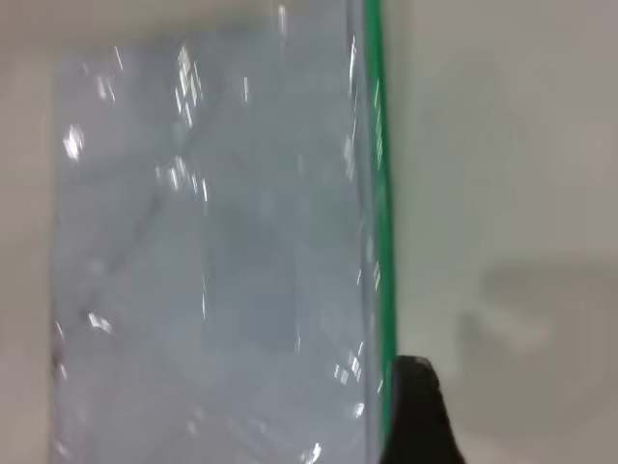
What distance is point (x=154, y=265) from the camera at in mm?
~404 mm.

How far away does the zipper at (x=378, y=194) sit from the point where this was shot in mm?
~375 mm.

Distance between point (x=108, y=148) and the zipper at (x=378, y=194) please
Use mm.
~193 mm.

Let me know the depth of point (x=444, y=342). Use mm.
~362 mm.

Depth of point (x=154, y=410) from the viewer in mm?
~397 mm.

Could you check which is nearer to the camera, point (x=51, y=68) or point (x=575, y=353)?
Point (x=575, y=353).

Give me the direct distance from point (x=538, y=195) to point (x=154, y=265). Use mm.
~252 mm.

